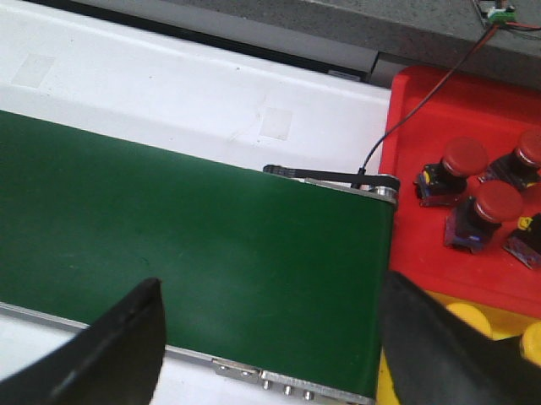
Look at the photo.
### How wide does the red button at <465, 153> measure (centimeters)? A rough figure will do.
4

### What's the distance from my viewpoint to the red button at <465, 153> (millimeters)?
356

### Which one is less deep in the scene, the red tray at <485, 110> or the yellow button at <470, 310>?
yellow button

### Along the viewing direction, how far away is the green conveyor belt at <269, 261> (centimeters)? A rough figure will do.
31

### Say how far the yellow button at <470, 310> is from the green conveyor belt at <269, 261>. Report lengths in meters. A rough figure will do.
0.15

